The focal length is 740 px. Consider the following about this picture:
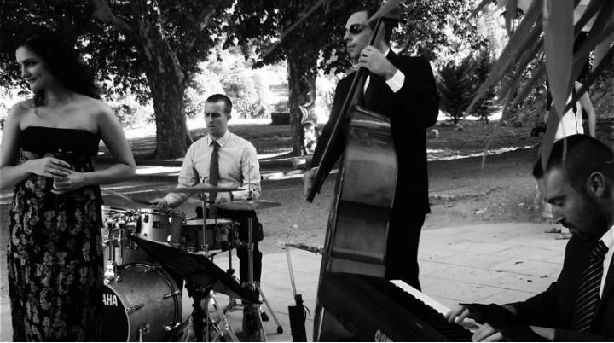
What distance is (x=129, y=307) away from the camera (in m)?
4.59

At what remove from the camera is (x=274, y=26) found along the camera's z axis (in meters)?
14.3

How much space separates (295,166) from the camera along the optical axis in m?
18.2

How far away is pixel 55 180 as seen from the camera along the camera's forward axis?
3.47 meters

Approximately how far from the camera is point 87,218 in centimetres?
360

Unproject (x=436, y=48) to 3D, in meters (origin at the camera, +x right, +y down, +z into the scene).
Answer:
(3.31, -3.16, 18.91)

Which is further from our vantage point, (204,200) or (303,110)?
(303,110)

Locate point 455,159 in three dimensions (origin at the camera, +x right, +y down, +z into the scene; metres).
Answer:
(3.89, -0.30, 19.28)

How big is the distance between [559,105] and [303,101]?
1894 centimetres

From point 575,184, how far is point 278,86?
40.4 meters

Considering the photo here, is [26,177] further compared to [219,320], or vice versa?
[219,320]

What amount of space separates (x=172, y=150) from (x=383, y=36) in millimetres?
19248

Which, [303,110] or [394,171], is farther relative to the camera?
[303,110]

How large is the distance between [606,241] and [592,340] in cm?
46

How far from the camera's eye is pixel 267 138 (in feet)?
94.7

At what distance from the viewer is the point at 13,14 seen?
1898 cm

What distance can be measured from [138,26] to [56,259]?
17.5m

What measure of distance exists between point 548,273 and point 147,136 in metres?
29.3

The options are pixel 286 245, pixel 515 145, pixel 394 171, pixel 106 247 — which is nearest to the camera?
pixel 394 171

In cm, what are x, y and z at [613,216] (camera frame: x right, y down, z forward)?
(78, 11, 189)

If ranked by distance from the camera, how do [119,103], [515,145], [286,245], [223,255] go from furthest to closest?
[119,103], [515,145], [223,255], [286,245]

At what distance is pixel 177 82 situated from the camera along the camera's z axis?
2114 centimetres

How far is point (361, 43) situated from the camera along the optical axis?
3713 millimetres
